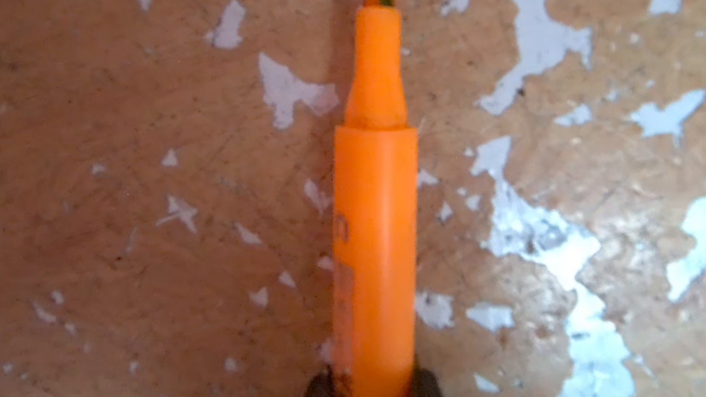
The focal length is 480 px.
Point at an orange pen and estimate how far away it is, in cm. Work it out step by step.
Location: (373, 140)
Endpoints: (335, 265), (414, 267)
Size in pixels = √((414 − 335)² + (267 − 265)²) = 79 px
Physical size ≈ 1.4 cm
Distance from the camera = focal length × physical size ÷ size in pixels = 480 × 1.4 ÷ 79 = 8.5 cm
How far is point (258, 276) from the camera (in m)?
0.097
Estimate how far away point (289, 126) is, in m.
0.094
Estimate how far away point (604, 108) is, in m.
0.093
